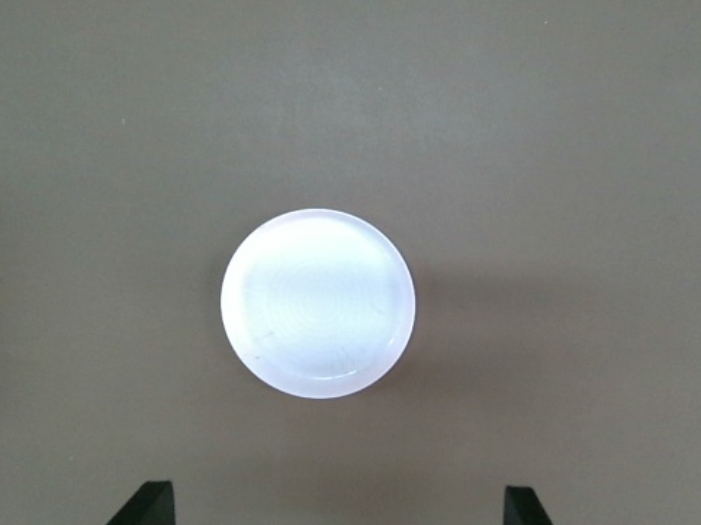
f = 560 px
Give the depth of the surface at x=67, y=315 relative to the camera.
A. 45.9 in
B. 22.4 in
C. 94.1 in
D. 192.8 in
B
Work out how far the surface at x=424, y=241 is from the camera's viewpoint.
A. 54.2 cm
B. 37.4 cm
A
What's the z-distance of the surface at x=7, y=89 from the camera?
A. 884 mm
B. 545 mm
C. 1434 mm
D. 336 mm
B
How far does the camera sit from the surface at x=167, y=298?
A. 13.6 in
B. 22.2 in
B
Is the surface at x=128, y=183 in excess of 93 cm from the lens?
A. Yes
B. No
B
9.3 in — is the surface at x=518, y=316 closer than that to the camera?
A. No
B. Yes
A
